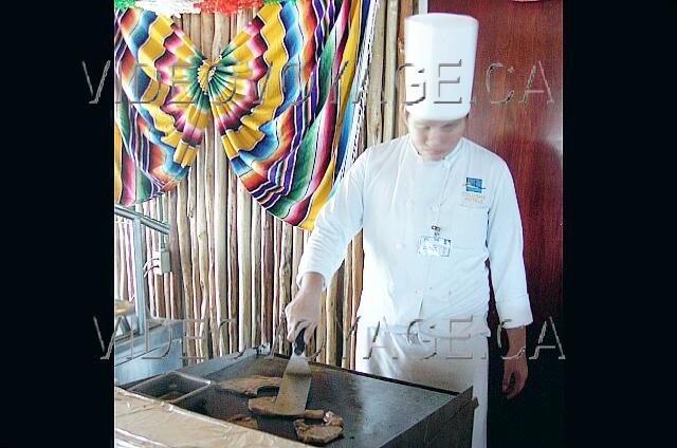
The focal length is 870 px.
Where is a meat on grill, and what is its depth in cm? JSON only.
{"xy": [251, 384], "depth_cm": 233.4}
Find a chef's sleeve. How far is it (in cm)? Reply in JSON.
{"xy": [508, 254], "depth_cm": 238.8}
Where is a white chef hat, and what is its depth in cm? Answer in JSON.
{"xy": [439, 64], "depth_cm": 229.2}
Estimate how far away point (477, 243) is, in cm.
238.8
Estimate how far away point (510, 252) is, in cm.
238.5
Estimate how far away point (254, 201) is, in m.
2.618
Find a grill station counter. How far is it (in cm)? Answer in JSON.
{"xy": [339, 395], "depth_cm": 229.2}
